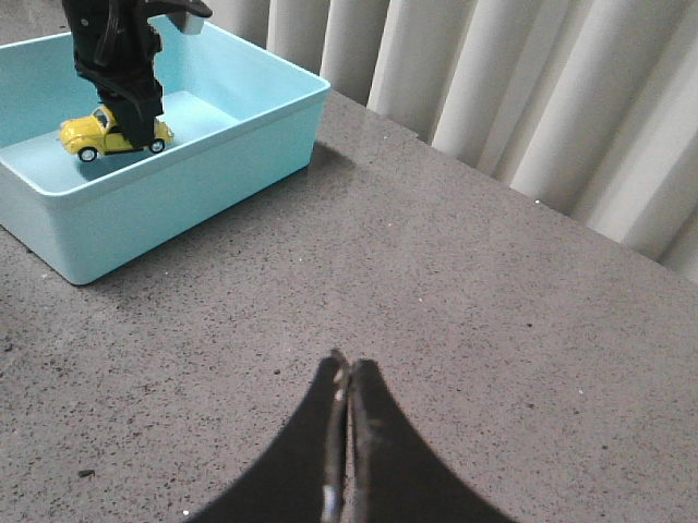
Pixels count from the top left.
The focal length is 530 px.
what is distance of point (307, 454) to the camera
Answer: Close to 75mm.
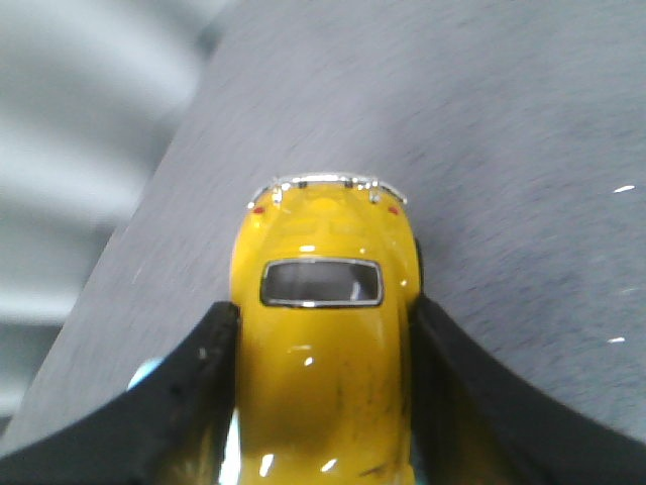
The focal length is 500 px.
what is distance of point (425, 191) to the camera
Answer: Close to 331mm.
